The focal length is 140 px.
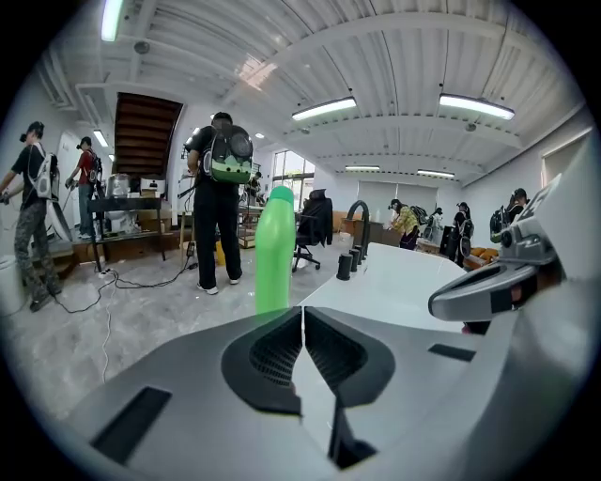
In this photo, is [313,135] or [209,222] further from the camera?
[313,135]

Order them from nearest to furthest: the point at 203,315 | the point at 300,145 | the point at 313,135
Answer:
1. the point at 203,315
2. the point at 313,135
3. the point at 300,145

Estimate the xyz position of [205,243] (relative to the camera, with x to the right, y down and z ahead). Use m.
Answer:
(-0.764, 0.041, 1.007)

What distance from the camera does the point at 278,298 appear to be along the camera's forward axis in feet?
0.455

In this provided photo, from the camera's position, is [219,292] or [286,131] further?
[286,131]

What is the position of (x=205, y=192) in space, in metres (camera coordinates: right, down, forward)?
(-0.723, -0.353, 0.926)

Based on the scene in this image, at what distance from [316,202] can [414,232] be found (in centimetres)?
194.1

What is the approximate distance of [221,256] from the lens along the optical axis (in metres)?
1.689

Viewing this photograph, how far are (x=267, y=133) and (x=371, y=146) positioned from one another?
2.753 meters

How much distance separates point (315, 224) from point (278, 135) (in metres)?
2.933

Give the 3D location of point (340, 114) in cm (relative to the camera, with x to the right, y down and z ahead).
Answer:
(78.8, -248.8, 223.1)

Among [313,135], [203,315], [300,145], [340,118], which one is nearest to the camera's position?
[203,315]

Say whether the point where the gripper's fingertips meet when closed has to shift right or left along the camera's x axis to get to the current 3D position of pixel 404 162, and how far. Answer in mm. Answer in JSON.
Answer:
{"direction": "right", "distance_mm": 3182}

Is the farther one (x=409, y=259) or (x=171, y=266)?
(x=171, y=266)

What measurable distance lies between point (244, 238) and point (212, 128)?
1.880 meters

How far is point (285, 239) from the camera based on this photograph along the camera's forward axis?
138mm

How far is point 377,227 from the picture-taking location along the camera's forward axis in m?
2.251

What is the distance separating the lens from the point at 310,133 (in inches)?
115.94

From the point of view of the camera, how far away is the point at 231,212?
1.119m

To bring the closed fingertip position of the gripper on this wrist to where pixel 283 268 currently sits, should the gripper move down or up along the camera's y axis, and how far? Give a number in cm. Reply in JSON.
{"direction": "up", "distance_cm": 2.4}

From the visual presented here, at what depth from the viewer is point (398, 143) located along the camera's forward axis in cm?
271.9

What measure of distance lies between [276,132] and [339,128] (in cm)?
158.9

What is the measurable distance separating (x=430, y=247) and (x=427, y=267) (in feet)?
8.499

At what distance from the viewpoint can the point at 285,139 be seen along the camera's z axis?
3.378 meters

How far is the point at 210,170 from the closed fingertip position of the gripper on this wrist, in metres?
1.037

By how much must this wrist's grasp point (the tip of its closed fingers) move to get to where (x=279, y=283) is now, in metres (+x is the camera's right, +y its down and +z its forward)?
(-0.029, -0.009, 0.027)

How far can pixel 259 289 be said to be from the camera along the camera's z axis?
13.9 centimetres
